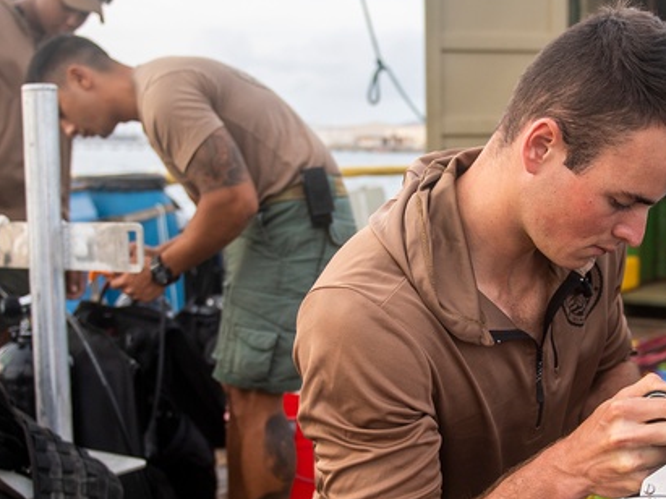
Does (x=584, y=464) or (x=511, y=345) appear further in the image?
(x=511, y=345)

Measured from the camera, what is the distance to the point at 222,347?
119 inches

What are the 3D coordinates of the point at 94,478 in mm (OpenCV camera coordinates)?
(-470, 457, 2062)

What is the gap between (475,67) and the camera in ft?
18.8

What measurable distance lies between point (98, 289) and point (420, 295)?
6.66 feet

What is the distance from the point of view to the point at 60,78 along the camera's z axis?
10.1 ft

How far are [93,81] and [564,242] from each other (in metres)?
1.94

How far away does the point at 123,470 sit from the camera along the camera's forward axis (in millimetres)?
2322

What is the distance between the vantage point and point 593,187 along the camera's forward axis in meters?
1.43

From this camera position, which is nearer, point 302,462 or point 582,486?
point 582,486

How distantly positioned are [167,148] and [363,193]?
339 centimetres

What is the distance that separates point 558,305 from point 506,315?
0.35 feet

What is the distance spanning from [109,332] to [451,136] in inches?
119

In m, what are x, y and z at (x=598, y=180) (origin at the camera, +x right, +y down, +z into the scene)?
(0.38, -0.10, 1.43)

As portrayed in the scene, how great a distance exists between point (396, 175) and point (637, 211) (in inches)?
220

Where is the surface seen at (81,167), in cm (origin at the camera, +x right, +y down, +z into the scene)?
(-147, -48, 624)

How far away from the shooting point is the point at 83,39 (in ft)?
9.99

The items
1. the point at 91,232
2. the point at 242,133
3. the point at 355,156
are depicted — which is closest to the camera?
the point at 91,232

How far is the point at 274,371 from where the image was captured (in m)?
2.93

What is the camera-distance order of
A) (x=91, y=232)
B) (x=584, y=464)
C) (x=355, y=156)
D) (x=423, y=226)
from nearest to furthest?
(x=584, y=464) → (x=423, y=226) → (x=91, y=232) → (x=355, y=156)

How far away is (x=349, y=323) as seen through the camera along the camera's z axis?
4.63 ft

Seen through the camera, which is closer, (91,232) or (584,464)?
(584,464)

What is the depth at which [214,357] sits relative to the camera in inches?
123
